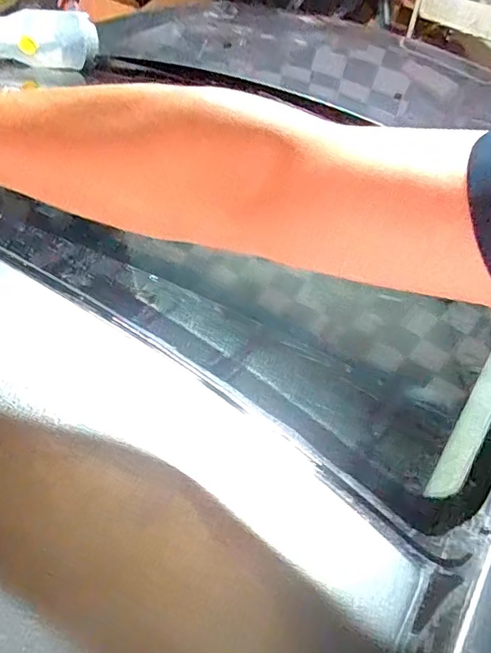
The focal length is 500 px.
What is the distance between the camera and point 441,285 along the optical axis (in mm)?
228

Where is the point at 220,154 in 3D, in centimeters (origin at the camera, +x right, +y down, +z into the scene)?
(-1.3, -8.9, 26.3)

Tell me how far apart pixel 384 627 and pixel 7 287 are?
39.9 centimetres

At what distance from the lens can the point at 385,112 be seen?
1805 millimetres

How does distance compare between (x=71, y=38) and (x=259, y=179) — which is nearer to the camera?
(x=259, y=179)

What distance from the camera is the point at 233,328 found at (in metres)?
0.47

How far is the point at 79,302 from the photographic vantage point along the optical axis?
0.46 meters

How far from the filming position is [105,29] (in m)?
1.91

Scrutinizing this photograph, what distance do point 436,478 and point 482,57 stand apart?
2548mm

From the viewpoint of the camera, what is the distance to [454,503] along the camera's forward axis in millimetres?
389

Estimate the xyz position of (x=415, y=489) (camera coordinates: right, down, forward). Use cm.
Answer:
(13.5, 12.9, 39.3)

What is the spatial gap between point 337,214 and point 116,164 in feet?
0.43

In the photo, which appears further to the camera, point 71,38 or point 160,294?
point 71,38

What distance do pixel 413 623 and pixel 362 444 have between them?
13.4 centimetres

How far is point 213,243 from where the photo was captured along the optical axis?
0.992 ft

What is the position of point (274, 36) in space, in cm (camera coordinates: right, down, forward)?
(12.2, -120.8, 212.5)

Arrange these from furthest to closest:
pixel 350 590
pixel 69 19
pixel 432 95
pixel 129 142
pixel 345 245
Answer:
pixel 432 95, pixel 69 19, pixel 350 590, pixel 129 142, pixel 345 245

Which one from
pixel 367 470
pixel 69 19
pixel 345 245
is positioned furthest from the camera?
pixel 69 19

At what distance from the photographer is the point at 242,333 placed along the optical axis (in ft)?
1.55

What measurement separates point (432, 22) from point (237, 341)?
8.064 feet

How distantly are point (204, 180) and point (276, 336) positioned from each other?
22.8cm

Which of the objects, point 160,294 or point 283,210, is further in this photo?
point 160,294

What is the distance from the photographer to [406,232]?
0.22 m
